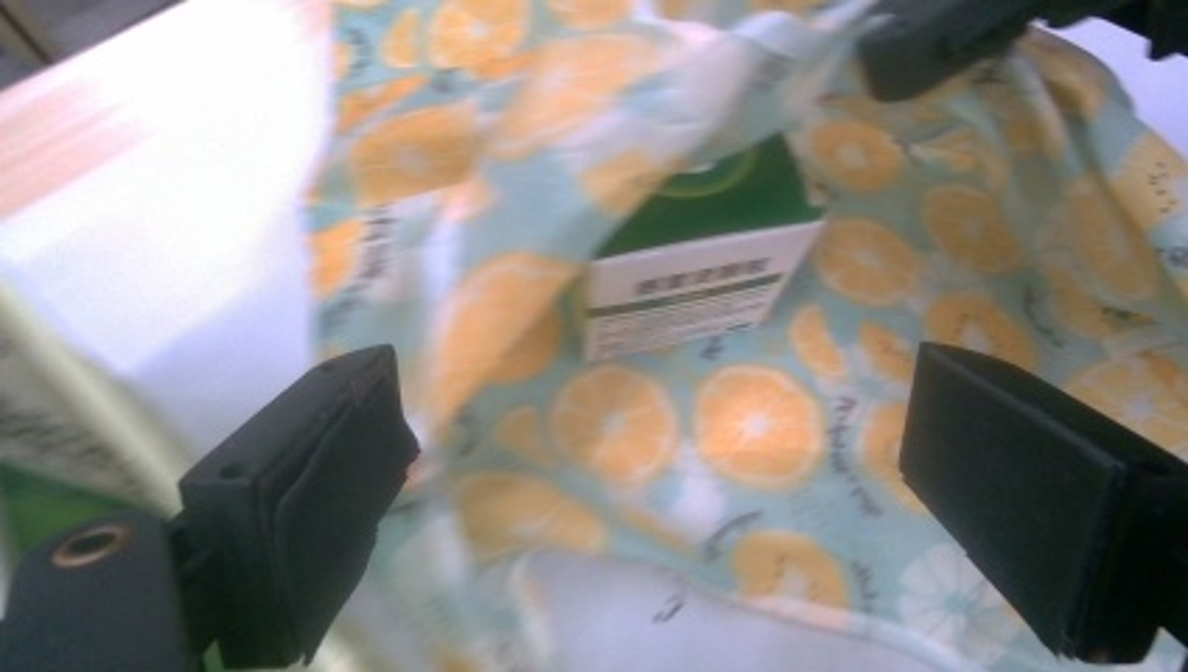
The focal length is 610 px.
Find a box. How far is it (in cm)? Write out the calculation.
Position in the image: (690, 273)
Opposite edges: (586, 302), (818, 210)
Size in pixels = √((818 − 586)² + (302 − 210)²) = 250 px
True size ≈ 7.8 cm
Distance from the camera = focal length × true size ÷ size in pixels = 610 × 7.8 ÷ 250 = 19.0 cm
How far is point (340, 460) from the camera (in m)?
0.074
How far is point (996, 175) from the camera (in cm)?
30.3
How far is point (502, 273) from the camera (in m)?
0.151
